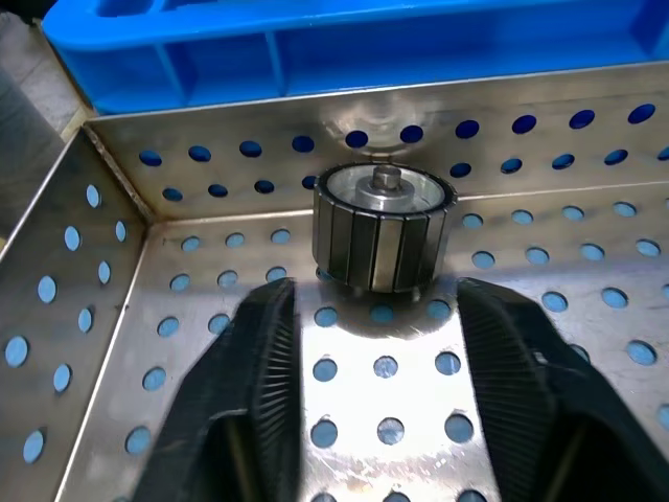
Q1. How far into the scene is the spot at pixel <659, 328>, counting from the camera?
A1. It's roughly 0.102 meters from the lens.

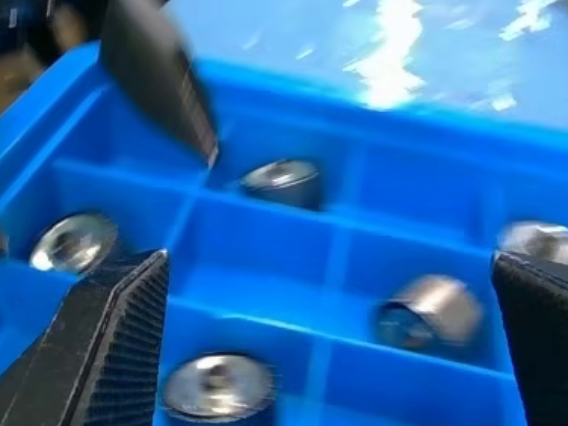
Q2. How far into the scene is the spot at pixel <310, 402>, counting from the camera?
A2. It's roughly 0.180 meters from the lens.

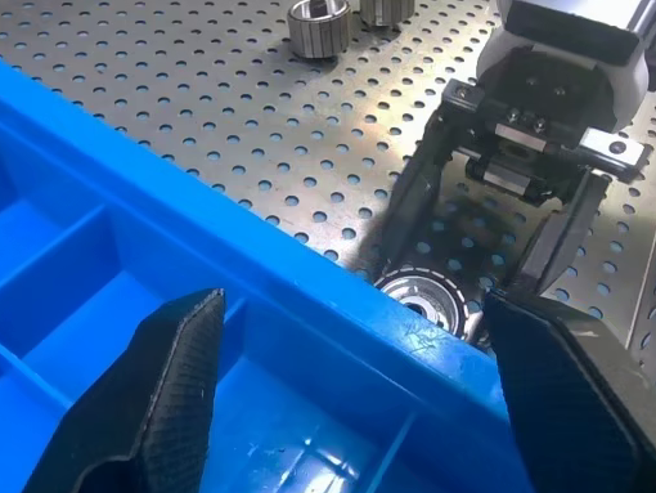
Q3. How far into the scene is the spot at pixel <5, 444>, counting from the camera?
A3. It's roughly 0.137 meters from the lens.

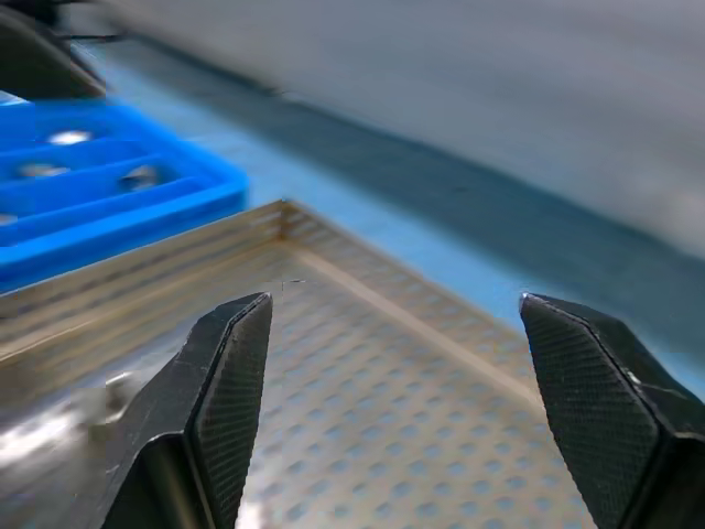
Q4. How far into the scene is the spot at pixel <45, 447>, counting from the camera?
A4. It's roughly 0.200 meters from the lens.

